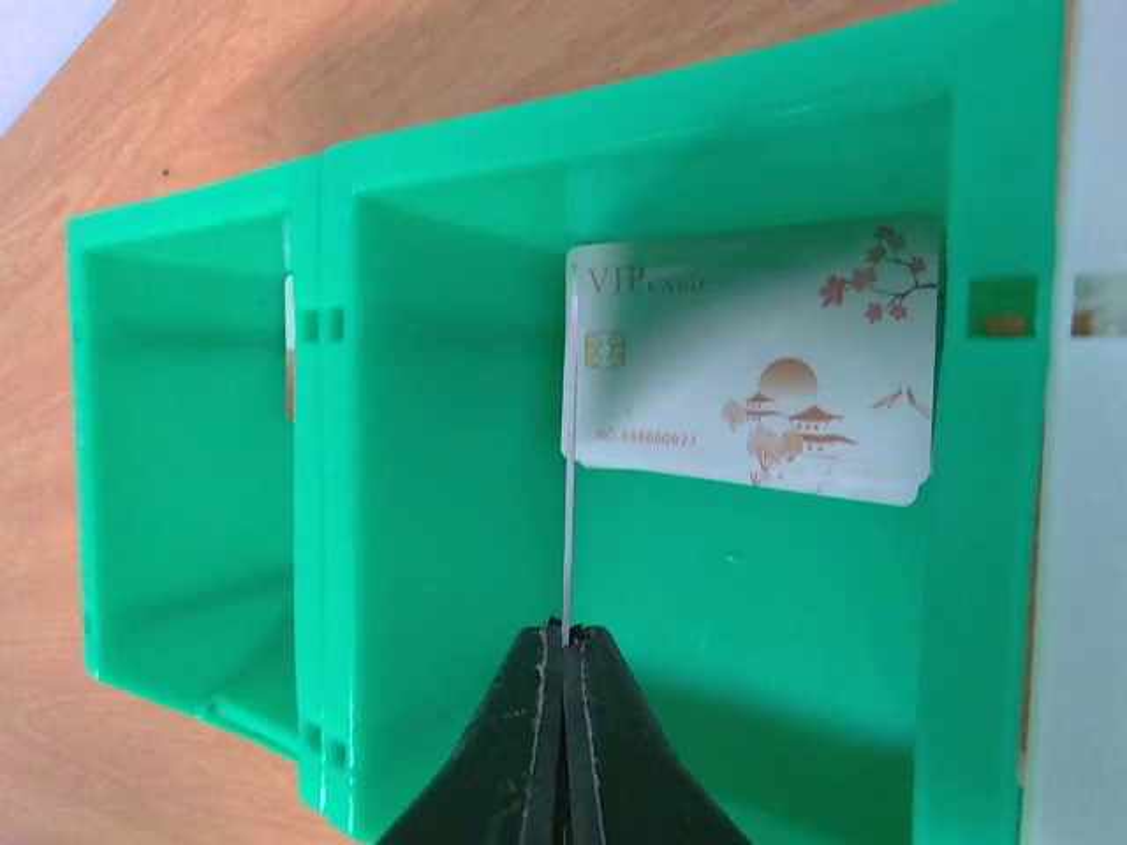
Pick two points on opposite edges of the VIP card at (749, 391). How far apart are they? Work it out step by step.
Real span ≈ 5.6 cm
Edge pixels: (747, 485), (755, 232)
Span in pixels = √((755 − 747)² + (485 − 232)²) = 253 px
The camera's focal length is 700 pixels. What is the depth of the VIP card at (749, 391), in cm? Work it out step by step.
Depth = focal length × real span / span in pixels = 700 × 5.6 / 253 = 15.5 cm
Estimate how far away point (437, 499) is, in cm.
15.4
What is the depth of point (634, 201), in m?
0.131
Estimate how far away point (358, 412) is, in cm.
13.6
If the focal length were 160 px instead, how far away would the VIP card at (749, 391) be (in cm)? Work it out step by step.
Depth = focal length × real span / span in pixels = 160 × 5.6 / 253 = 3.5 cm
